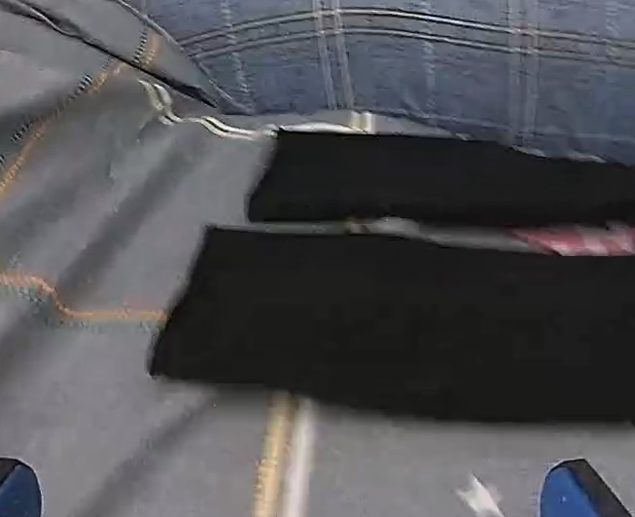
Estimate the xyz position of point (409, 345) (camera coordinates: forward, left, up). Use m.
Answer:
(0.253, -0.040, -0.037)

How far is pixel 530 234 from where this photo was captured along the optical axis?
1.105 feet

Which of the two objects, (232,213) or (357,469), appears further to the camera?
(232,213)

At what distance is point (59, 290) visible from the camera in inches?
10.98

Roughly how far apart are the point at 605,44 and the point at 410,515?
15.81 inches

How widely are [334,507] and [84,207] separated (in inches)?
8.61

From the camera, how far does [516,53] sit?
439 mm

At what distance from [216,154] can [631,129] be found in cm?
34.5

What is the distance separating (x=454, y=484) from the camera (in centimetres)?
21.7

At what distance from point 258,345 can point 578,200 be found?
0.214 m

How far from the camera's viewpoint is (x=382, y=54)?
0.452m

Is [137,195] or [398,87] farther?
[398,87]

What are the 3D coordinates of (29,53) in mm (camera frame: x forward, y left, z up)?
(342, 186, 136)

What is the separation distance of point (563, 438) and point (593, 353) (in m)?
0.043

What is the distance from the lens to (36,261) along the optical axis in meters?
0.279

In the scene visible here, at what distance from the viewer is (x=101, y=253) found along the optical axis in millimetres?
313

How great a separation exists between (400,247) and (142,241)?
147 millimetres

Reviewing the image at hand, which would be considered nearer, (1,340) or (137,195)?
(1,340)

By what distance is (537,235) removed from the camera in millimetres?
336

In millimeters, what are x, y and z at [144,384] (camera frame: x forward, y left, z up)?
(253, 76, -55)

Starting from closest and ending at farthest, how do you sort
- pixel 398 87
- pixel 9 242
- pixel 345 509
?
pixel 345 509 < pixel 9 242 < pixel 398 87

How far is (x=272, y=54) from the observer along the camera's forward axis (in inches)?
18.20

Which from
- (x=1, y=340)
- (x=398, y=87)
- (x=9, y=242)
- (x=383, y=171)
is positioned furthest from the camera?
(x=398, y=87)
